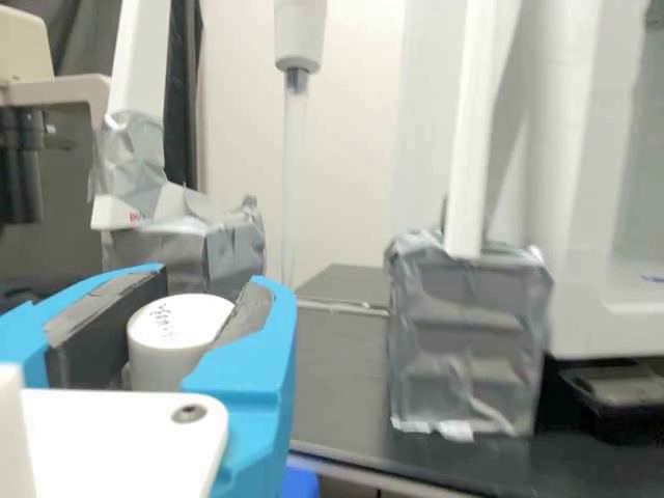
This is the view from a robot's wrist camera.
### Range to pixel <417, 89>, in inches?
Roughly 20.8in

### Distance, pixel <172, 236> to pixel <515, 118>, in inches?
Roughly 10.8in

### From the camera, how far is pixel <322, 264>, in inches?
Roughly 47.0in

### How much farther into the scene does pixel <43, 44> lie than pixel <172, 236>, in inches?
Roughly 3.9in

### Can you measure pixel <226, 50> to pixel <322, 264>, in inches?
Roughly 24.3in

### Let me know the depth of pixel <364, 311>. Measure in inches.
Roughly 20.5in

